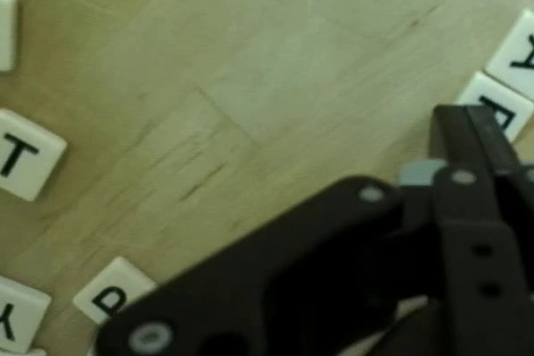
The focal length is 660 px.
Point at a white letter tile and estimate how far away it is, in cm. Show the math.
Position in the image: (518, 107)
Edge pixels: (467, 84), (525, 124)
Size in the image = sqrt((525 - 467)^2 + (124 - 84)^2) = 70 px
Physical size ≈ 1.9 cm
Distance from the camera = focal length * physical size / size in the image = 660 * 1.9 / 70 = 17.9 cm
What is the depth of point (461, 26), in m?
0.167
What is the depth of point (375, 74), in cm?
17.0
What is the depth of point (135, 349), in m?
0.083
